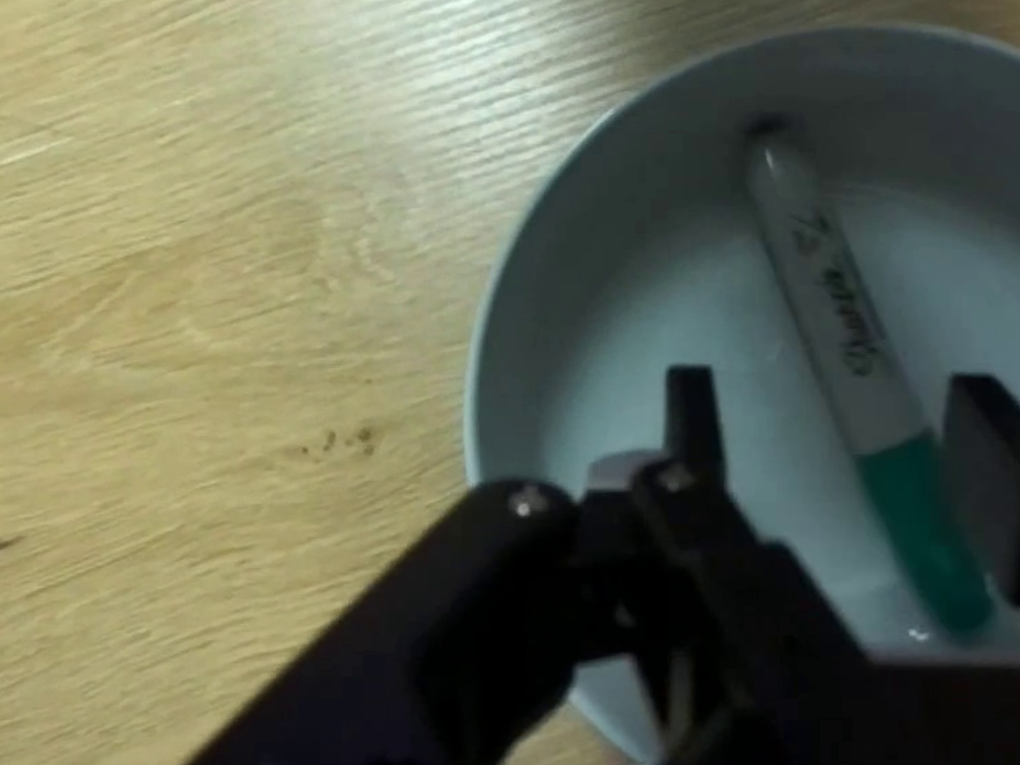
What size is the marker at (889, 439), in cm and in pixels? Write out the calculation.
True size ≈ 14.9 cm
Opposite edges: (753, 128), (973, 630)
Size in the image = √((973 - 753)² + (630 - 128)²) = 548 px
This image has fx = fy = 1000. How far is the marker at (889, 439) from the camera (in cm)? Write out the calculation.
Distance = focal length × true size / size in the image = 1000 × 14.9 / 548 = 27.2 cm
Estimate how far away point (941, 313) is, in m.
0.287
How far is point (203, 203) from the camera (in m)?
0.303
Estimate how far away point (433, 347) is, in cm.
29.8
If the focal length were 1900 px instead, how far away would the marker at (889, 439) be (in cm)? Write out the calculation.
Distance = focal length × true size / size in the image = 1900 × 14.9 / 548 = 51.7 cm
